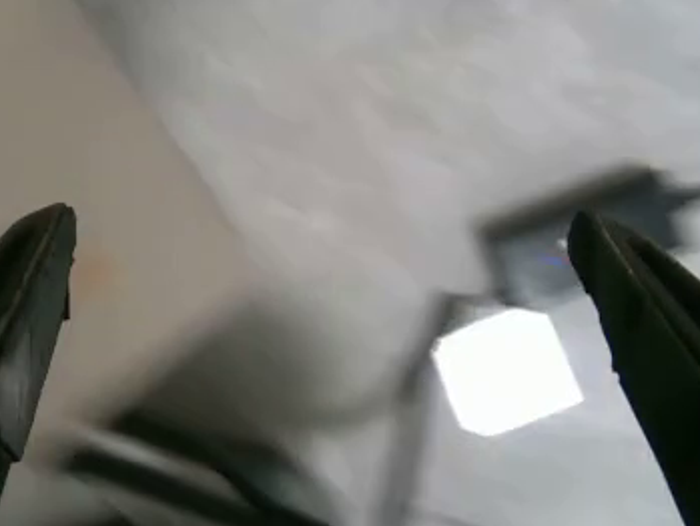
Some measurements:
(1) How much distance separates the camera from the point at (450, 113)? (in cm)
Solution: 79
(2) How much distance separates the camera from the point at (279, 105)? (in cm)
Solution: 78
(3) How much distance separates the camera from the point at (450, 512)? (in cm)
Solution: 83
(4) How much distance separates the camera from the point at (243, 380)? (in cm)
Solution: 81
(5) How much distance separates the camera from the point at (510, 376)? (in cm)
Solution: 81
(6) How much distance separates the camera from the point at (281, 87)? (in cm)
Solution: 78
